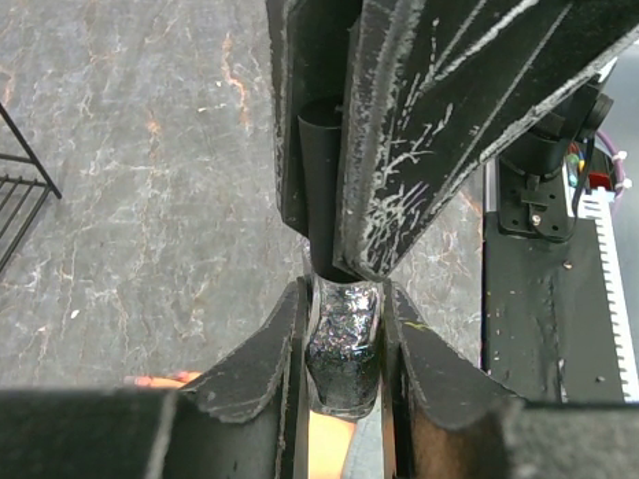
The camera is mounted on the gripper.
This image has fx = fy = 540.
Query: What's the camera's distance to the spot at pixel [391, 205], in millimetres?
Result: 95 mm.
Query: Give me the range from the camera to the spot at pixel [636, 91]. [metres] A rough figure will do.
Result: Approximately 0.64 m.
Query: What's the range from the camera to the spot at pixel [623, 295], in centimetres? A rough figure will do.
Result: Close to 48 cm.
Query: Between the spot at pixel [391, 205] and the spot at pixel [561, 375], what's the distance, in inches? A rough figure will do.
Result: Straight line: 16 in.
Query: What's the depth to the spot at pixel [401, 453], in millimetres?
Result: Around 76 mm.
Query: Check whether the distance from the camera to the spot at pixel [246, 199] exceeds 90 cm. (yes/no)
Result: No.
